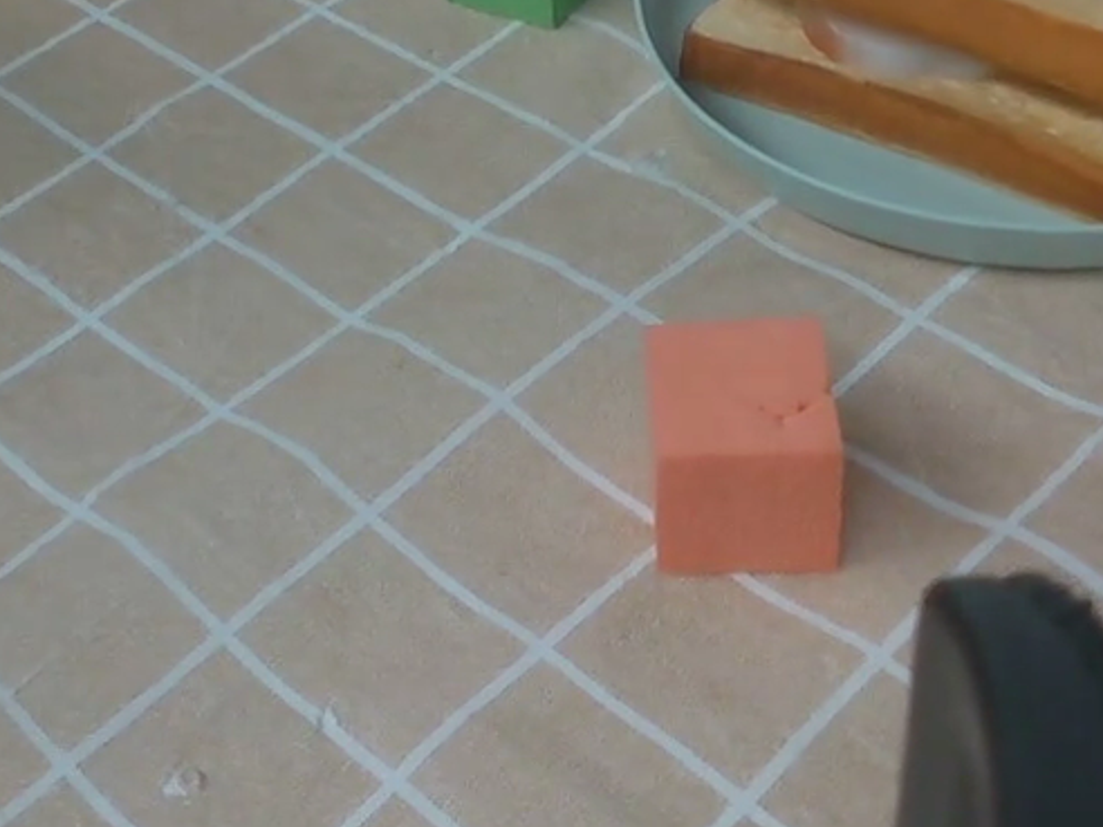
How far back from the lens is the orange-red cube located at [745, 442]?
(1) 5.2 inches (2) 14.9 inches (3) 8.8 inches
2

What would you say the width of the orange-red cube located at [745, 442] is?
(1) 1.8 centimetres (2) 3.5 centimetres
2

